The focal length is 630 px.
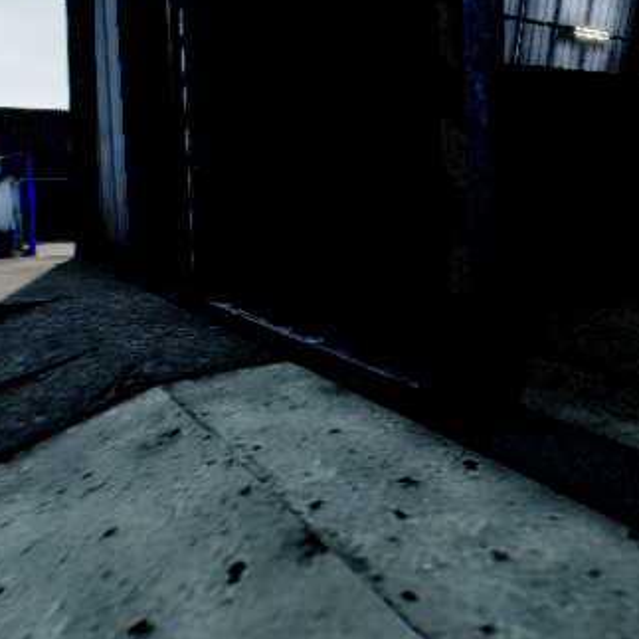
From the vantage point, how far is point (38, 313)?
7.71 metres

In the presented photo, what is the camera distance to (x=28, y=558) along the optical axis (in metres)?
2.93

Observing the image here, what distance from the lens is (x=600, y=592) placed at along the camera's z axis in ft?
6.05

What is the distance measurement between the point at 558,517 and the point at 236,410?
1.94m

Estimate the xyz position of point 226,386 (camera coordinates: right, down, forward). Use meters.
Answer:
(-0.52, 0.38, 4.15)

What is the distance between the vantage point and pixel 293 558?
2.27m

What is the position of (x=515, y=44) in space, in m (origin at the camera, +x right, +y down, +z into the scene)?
(5.72, -8.02, 16.86)

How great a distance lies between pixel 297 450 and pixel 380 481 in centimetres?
53

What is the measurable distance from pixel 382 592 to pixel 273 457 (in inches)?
43.9

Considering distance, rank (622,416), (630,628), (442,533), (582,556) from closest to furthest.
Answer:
(630,628) → (582,556) → (442,533) → (622,416)

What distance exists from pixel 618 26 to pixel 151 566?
21.4m

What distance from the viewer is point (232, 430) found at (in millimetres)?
3405

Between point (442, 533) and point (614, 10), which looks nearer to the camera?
point (442, 533)

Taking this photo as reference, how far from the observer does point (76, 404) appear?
4487mm

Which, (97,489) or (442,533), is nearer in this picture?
(442,533)

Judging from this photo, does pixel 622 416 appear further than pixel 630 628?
Yes

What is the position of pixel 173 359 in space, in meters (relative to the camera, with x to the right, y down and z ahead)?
(-1.00, 0.24, 4.93)

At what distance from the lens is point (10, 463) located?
394 centimetres

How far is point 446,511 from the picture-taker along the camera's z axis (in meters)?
2.39

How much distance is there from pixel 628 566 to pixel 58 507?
2459 mm

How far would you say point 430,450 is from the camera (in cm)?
293

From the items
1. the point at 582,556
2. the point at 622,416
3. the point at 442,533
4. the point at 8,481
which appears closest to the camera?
the point at 582,556

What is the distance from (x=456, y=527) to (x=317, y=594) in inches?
20.6
